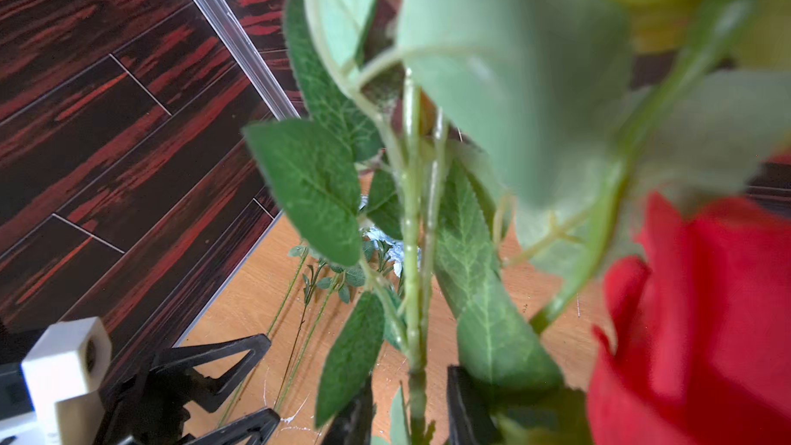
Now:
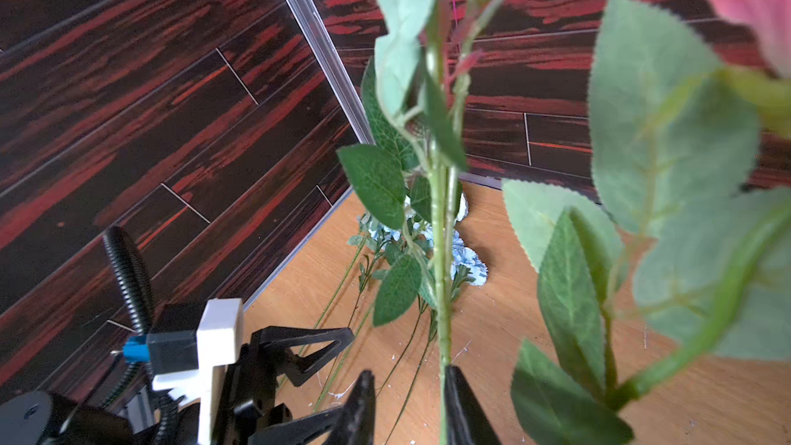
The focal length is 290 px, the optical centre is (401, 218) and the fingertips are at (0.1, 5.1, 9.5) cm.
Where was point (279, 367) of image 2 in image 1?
[185, 394]
